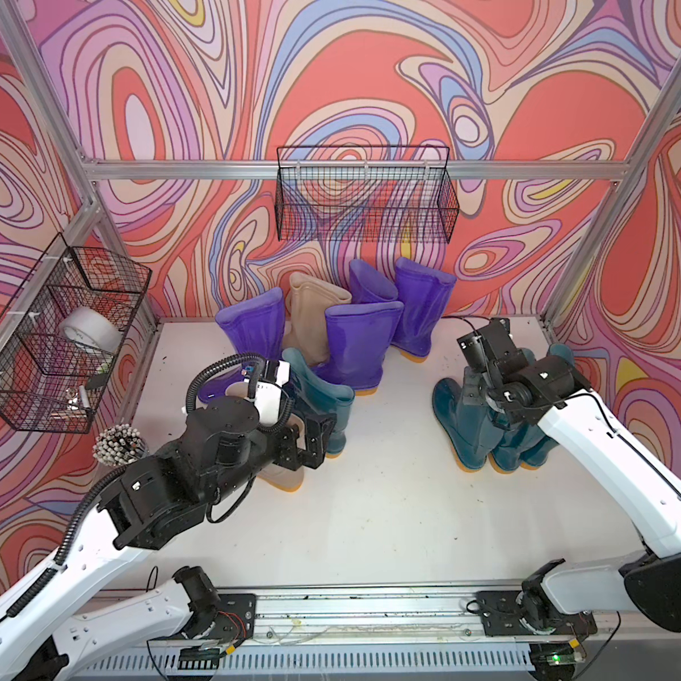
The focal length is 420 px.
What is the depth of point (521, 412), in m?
0.518
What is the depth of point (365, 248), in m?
1.088
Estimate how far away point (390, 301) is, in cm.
89.7
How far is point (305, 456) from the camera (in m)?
0.544
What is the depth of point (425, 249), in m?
1.100
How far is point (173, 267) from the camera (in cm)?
112.6
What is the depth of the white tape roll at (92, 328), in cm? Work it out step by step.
Opposite edges: (65, 315), (119, 342)
Real size ≈ 11.5 cm
Apparent size = √((119 - 65)² + (342 - 315)²) = 60 px
Distance = focal length · real size / apparent size = 420 · 11.5 / 60 = 80.5 cm
